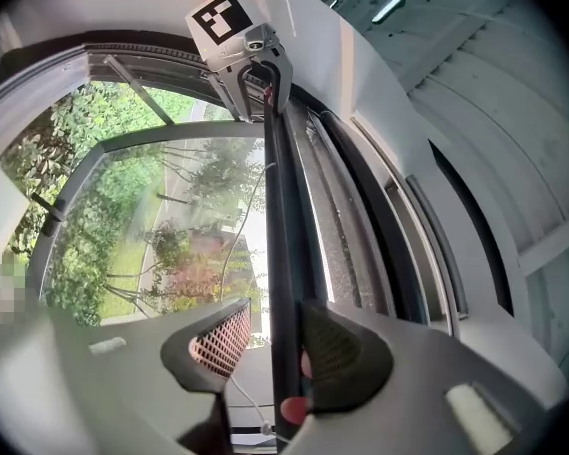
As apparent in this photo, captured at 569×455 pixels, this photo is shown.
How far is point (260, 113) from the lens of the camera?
387 mm

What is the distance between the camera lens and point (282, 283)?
0.355ft

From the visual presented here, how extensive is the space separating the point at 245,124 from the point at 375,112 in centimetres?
44.3

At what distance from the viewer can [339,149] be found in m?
0.316

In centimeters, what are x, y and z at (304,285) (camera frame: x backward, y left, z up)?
(-11.0, -1.5, -4.3)

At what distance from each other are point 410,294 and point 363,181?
20.2cm

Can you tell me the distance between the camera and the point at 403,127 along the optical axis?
17.89 inches

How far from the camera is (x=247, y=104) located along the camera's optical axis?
0.635 feet

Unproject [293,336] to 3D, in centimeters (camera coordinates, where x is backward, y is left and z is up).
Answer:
(-9.5, -0.7, -7.8)

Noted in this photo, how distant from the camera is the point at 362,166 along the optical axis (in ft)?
0.909

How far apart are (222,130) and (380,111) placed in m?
0.535

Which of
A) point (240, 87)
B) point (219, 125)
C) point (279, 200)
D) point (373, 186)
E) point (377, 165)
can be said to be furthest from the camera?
point (377, 165)

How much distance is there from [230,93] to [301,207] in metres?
0.213

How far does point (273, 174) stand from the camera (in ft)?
0.472

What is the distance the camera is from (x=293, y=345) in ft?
0.303

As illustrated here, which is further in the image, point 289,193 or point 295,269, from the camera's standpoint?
point 289,193

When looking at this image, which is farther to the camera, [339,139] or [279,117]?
[339,139]

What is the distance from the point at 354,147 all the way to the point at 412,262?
263 mm

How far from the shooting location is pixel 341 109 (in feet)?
1.349

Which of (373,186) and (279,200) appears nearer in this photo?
(279,200)

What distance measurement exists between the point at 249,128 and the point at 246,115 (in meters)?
0.237

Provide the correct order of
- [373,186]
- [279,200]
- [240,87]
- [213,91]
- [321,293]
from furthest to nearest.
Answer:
[213,91] > [373,186] > [240,87] > [279,200] > [321,293]

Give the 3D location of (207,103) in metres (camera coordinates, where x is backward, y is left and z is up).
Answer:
(-0.338, 0.220, 0.365)
